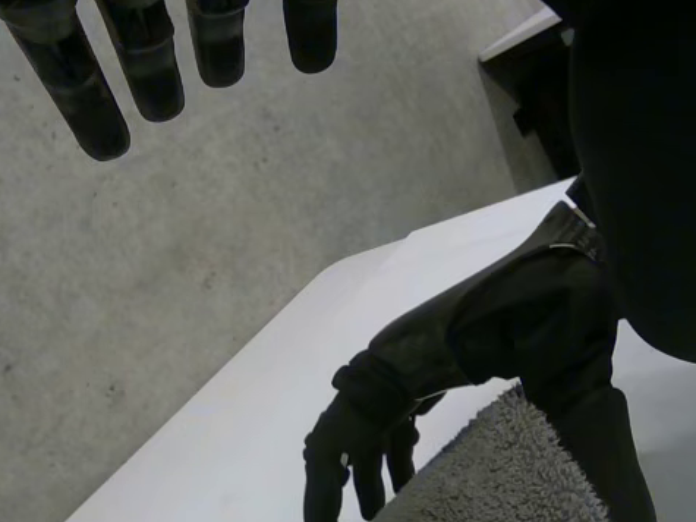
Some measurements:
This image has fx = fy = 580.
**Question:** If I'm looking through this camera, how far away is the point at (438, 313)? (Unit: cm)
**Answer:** 21.4 cm.

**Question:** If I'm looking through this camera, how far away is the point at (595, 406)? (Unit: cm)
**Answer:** 19.3 cm.

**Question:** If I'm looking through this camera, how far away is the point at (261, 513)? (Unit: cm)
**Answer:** 41.2 cm.

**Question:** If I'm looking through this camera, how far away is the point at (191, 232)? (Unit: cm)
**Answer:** 81.1 cm.

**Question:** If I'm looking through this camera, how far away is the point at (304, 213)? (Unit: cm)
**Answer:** 99.3 cm.

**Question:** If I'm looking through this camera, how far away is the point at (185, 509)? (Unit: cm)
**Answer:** 47.7 cm.

